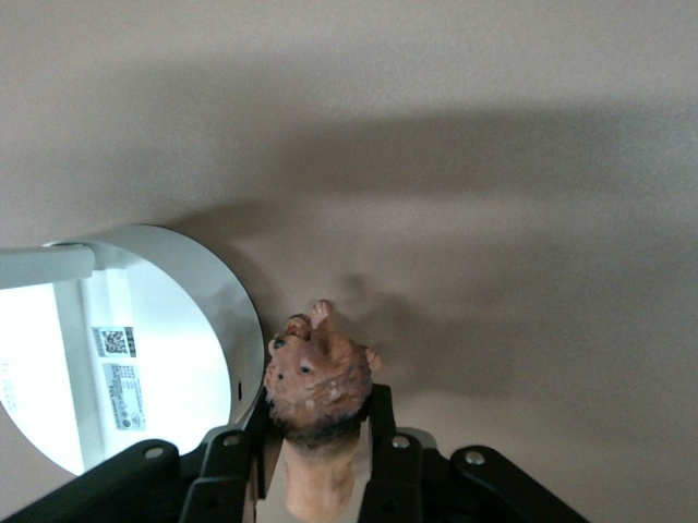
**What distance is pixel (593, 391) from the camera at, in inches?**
7.0 in.

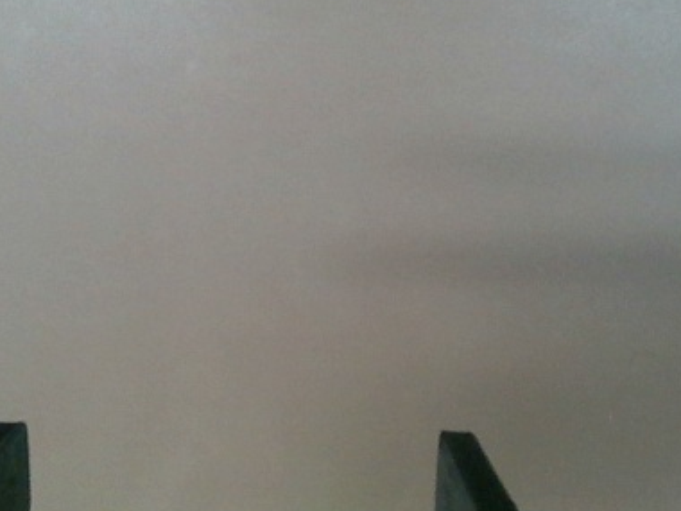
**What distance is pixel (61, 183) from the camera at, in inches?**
23.9 in.

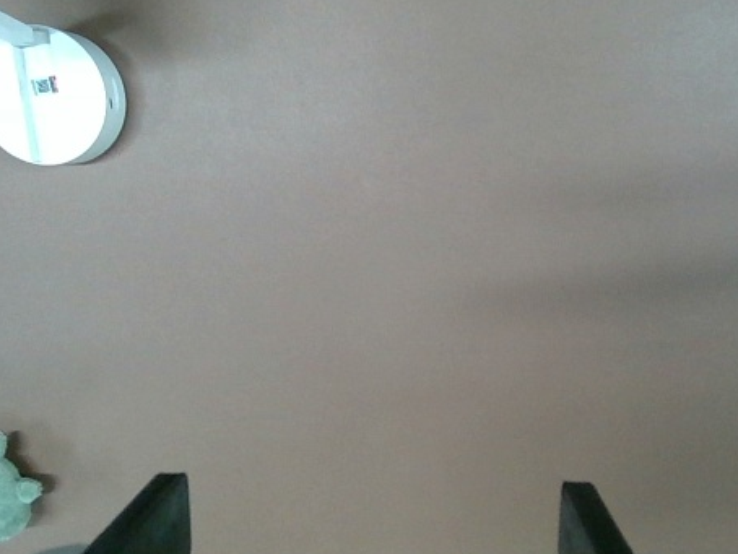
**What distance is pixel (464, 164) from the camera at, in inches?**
22.3 in.

